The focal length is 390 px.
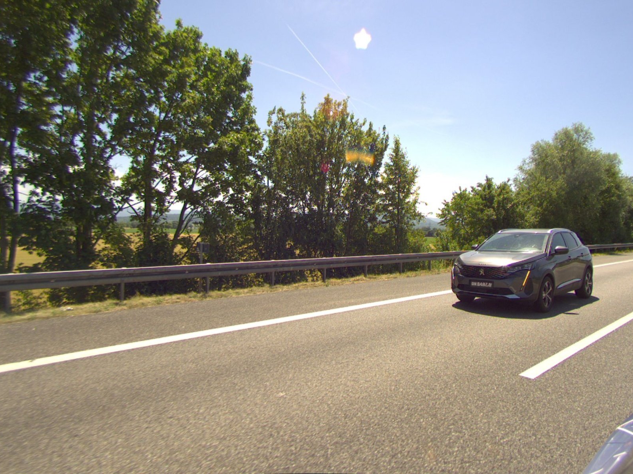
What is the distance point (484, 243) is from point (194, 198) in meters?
9.80

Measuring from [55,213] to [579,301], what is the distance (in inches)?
500

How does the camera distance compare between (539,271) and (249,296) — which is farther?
(249,296)

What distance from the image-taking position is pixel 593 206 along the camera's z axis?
3687 cm

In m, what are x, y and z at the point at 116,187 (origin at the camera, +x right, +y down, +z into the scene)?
(-7.21, -1.72, 14.11)

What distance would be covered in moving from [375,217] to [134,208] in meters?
10.3

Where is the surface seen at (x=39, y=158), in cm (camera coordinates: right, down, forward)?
(-724, -198, 1021)

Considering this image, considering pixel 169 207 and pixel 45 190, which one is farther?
pixel 169 207

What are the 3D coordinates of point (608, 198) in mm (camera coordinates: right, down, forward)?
(28760, -3652, 38794)

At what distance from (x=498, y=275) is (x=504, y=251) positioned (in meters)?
0.66

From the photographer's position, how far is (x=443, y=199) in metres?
28.1

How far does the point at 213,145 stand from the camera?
12619 mm

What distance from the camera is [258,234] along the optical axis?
15.1 meters

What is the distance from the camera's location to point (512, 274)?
300 inches

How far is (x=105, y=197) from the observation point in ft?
36.8

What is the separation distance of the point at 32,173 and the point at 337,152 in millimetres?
11956

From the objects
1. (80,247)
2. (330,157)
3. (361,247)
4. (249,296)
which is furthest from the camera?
(330,157)

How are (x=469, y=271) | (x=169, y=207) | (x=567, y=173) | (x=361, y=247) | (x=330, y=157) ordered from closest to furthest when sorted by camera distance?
(x=469, y=271), (x=169, y=207), (x=361, y=247), (x=330, y=157), (x=567, y=173)

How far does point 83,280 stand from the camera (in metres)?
7.84

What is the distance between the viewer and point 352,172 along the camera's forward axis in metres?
20.7

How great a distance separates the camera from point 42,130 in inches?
474

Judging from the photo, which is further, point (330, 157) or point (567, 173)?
point (567, 173)

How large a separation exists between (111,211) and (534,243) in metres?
12.4
